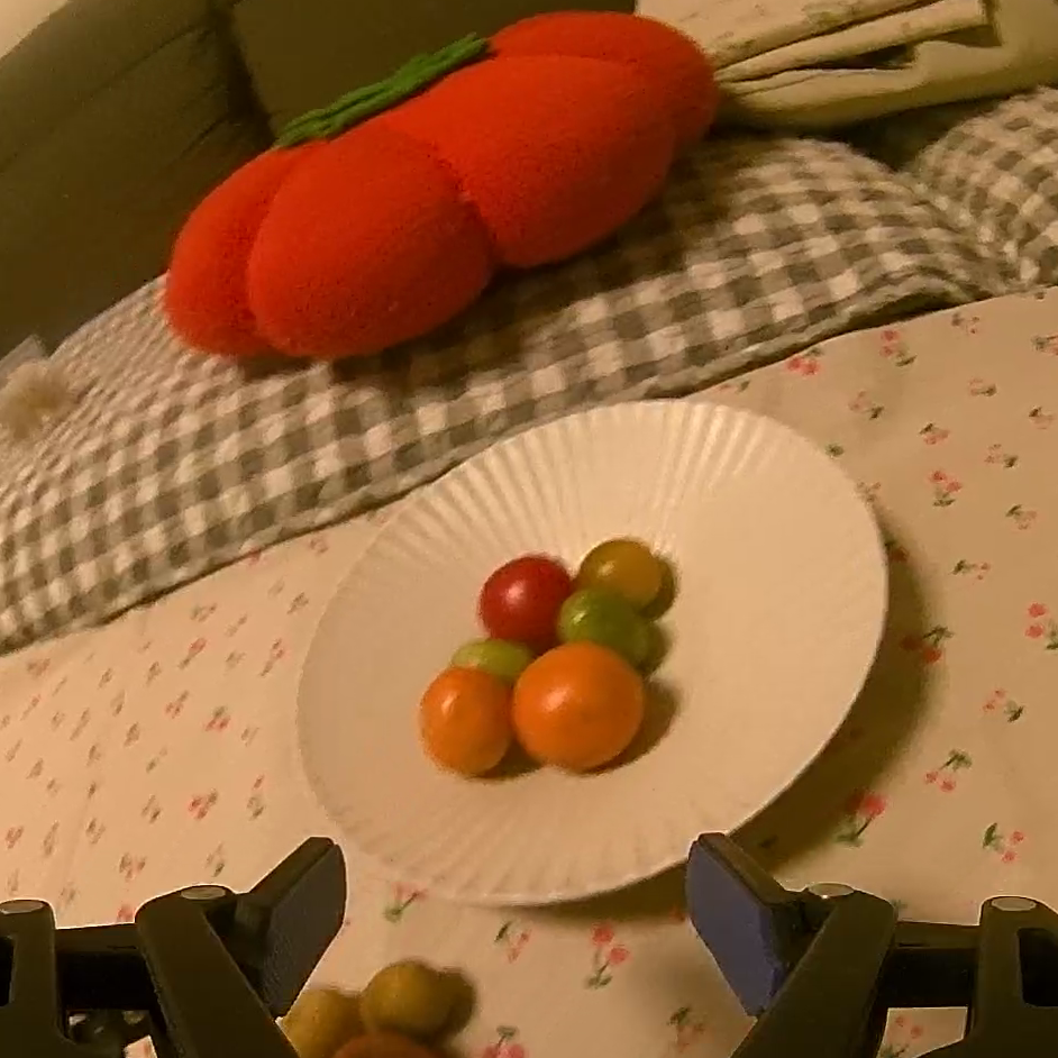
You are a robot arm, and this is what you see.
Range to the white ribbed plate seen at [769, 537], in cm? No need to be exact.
28 centimetres from the camera.
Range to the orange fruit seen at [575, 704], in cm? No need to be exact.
25 centimetres from the camera.
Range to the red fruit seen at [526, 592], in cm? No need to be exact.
30 centimetres from the camera.
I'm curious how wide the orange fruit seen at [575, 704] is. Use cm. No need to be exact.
Roughly 4 centimetres.
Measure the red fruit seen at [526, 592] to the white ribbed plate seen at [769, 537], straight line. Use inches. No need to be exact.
4 inches
